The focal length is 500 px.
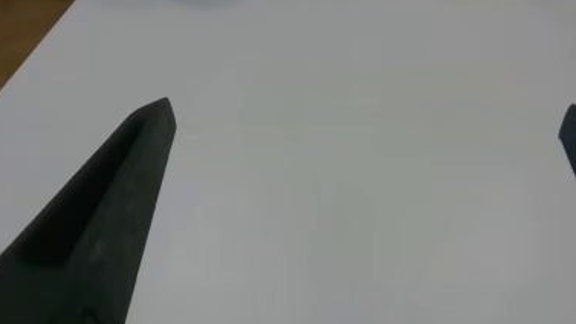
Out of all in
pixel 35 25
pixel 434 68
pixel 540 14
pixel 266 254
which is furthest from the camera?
pixel 35 25

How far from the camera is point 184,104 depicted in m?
0.36

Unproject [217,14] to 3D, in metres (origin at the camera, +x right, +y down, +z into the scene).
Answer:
(-0.063, -0.134, 0.446)

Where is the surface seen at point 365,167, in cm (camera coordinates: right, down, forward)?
(4.9, 0.3, 30.3)

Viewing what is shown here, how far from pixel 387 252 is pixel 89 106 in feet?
0.77

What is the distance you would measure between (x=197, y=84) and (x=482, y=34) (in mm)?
239

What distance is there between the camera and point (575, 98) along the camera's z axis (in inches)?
13.27

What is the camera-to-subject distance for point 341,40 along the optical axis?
1.330 ft

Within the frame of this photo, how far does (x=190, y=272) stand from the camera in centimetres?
25.9

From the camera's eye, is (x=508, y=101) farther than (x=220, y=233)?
Yes

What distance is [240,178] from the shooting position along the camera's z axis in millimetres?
304

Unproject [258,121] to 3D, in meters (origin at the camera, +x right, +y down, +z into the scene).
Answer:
(-0.019, -0.028, 0.339)

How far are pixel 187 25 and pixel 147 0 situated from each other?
6.6 cm

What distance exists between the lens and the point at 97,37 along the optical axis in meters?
0.43

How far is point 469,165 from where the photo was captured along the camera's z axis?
0.30 meters

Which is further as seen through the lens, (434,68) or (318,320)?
(434,68)

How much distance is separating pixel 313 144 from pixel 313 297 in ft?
0.35

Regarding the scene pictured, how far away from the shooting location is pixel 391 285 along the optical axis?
246mm

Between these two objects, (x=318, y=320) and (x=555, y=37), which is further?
(x=555, y=37)

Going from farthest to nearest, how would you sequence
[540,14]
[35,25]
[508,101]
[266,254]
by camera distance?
[35,25], [540,14], [508,101], [266,254]

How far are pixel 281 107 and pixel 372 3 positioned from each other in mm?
169

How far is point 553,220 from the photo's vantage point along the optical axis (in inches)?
10.45

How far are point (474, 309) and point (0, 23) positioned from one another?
7.045ft
